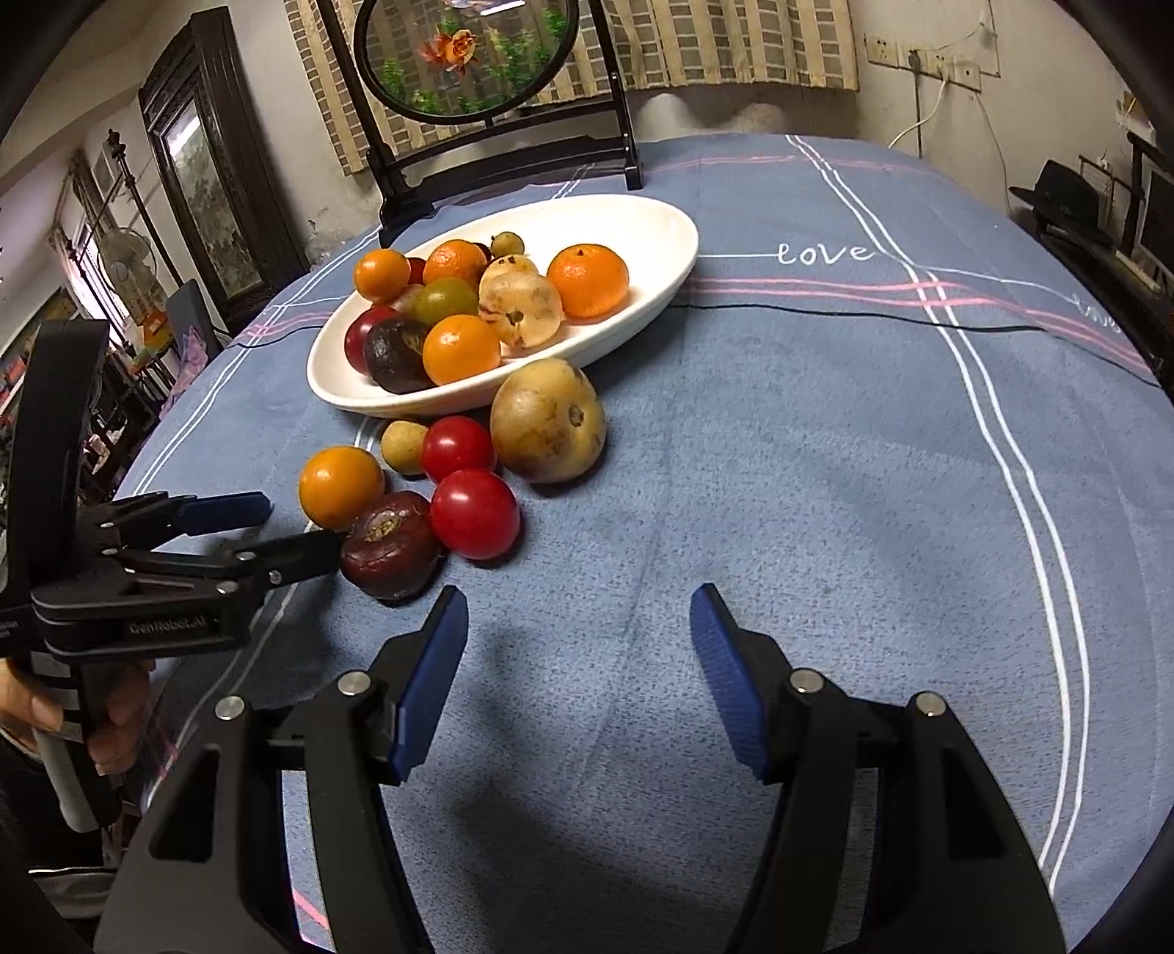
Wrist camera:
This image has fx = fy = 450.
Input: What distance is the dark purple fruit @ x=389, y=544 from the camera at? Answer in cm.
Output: About 14.4 cm.
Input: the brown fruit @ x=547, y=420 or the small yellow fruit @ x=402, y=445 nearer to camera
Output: The nearer one is the brown fruit.
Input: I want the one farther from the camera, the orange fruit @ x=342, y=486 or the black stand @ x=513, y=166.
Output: Probably the black stand.
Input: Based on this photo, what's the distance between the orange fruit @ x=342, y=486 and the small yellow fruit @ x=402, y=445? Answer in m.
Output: Best guess: 0.033 m.
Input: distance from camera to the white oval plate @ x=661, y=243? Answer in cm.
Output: Roughly 25.3 cm from the viewpoint.
